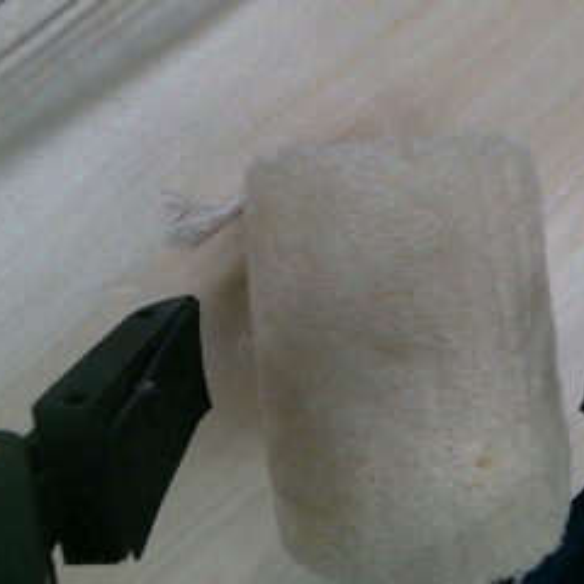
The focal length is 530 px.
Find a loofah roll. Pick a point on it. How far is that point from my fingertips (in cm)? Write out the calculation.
Where the fingertips would meet: at (393, 322), depth ≈ 11.2 cm
Loofah roll: at (407, 366), depth ≈ 8.4 cm
Forward = object depth − fingertip depth = 8.4 − 11.2 = -2.8 cm
Right of the fingertips ≈ 0.0 cm
Down from the fingertips ≈ 0.5 cm
Total distance = √(forward² + right² + down²) = √((-2.8)² + 0.0² + 0.5²) = 2.8 cm
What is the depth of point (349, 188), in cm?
8.0
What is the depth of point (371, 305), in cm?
8.3
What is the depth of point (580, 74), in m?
0.150
